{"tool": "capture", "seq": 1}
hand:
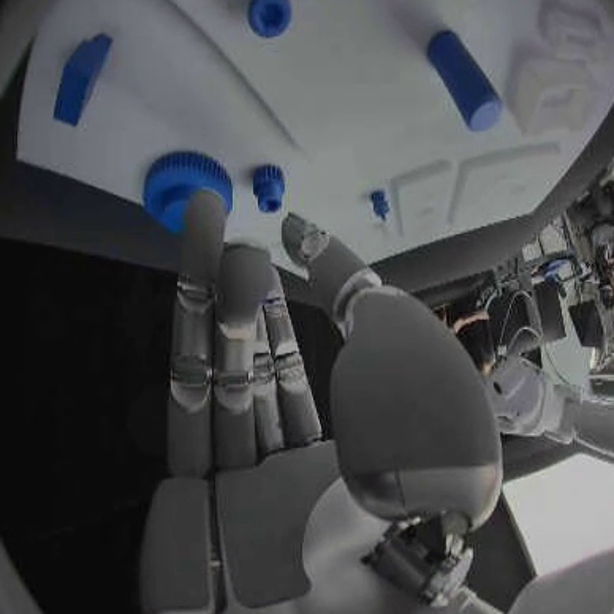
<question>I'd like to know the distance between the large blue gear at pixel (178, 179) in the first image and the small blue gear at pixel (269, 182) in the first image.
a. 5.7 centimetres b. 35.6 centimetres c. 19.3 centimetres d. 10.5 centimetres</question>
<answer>a.</answer>
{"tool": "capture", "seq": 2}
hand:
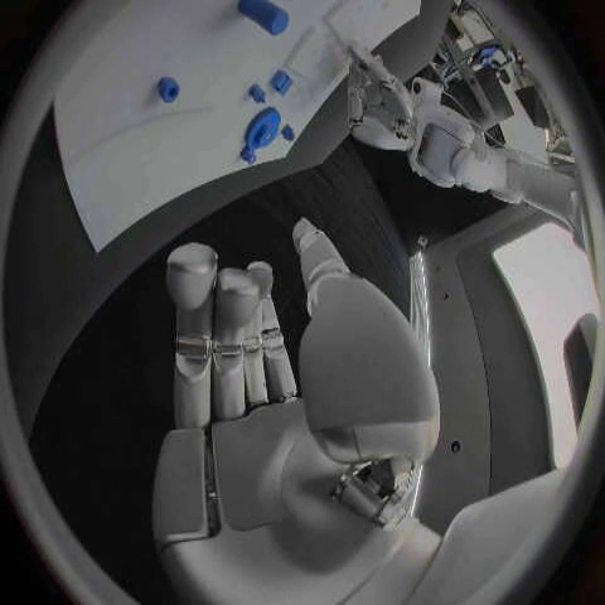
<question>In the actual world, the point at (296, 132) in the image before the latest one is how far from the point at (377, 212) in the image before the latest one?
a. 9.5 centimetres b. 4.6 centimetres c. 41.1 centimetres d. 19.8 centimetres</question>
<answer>a.</answer>
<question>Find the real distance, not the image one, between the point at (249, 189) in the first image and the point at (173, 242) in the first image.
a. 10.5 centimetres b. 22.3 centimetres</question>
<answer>a.</answer>
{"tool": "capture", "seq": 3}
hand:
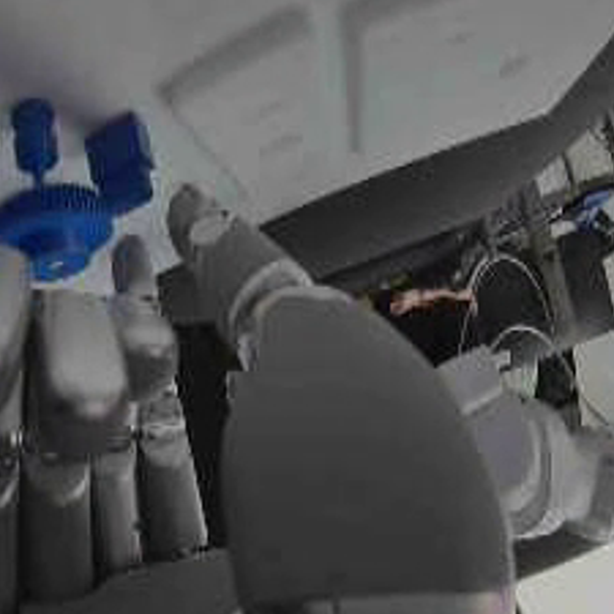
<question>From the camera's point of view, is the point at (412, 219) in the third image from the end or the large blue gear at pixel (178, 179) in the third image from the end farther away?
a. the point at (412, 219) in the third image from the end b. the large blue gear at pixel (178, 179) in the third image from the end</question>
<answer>a.</answer>
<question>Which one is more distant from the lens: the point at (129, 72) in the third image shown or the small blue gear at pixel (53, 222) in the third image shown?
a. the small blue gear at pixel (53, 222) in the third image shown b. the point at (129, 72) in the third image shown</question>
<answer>a.</answer>
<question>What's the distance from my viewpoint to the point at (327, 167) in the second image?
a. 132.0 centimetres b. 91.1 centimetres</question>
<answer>a.</answer>
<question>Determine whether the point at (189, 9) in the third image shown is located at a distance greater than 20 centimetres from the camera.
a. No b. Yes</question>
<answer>a.</answer>
